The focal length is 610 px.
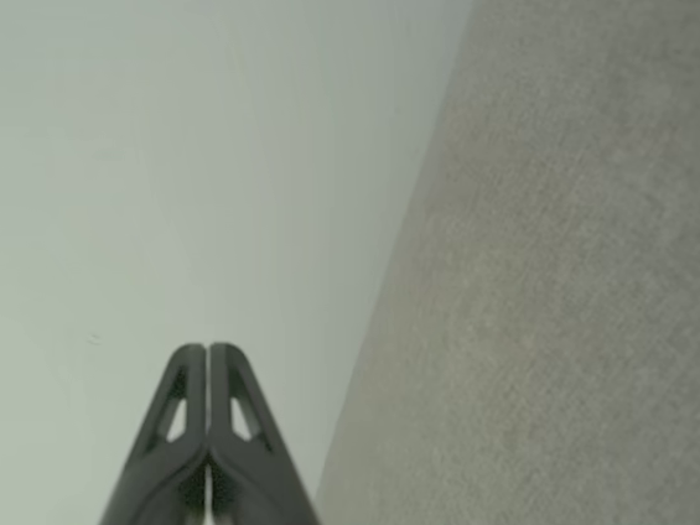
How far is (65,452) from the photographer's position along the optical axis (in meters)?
0.731

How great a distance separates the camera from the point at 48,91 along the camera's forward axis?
53.9cm

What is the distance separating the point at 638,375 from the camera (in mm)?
196

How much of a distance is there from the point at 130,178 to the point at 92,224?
6.6 cm

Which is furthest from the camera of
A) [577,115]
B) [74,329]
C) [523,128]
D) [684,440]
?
[74,329]

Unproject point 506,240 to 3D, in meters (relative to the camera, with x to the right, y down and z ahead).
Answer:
(0.062, -0.008, 0.272)

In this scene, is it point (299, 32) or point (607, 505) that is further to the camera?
point (299, 32)

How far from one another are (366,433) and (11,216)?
0.429 m

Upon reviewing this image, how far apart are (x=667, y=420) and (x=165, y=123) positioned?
50.3cm

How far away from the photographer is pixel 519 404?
0.805 feet

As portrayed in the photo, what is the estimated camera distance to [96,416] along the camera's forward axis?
0.714 m

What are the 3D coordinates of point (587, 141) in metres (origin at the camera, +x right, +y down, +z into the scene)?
(0.078, -0.040, 0.234)

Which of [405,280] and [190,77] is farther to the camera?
[190,77]

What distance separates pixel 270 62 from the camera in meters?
0.576

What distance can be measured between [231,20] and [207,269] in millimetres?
248

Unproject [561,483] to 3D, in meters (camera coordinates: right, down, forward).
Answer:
(0.070, 0.074, 0.217)

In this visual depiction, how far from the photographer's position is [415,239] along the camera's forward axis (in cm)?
37.1

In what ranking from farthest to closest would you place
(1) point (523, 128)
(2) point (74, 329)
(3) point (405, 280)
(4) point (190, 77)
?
(2) point (74, 329) → (4) point (190, 77) → (3) point (405, 280) → (1) point (523, 128)

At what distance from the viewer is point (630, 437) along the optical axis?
0.194m

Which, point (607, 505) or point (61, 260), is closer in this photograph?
point (607, 505)

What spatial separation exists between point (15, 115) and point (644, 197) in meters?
0.535

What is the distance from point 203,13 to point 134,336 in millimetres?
351

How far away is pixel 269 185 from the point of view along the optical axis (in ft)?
2.055
